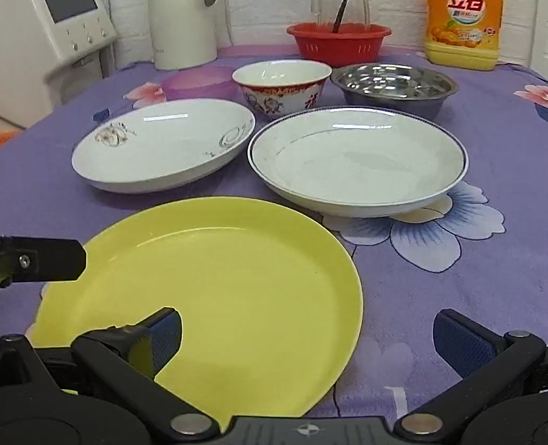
the spot at (65, 208) depth (millimetres) ... 320
the spot at (521, 323) camera range (millimetres) ... 181
est. distance the spot at (521, 323) to the spot at (224, 229) (millimetres) ... 196
range to the spot at (77, 325) (millimetres) ... 205
distance from camera to the spot at (186, 81) (millimetres) ... 490
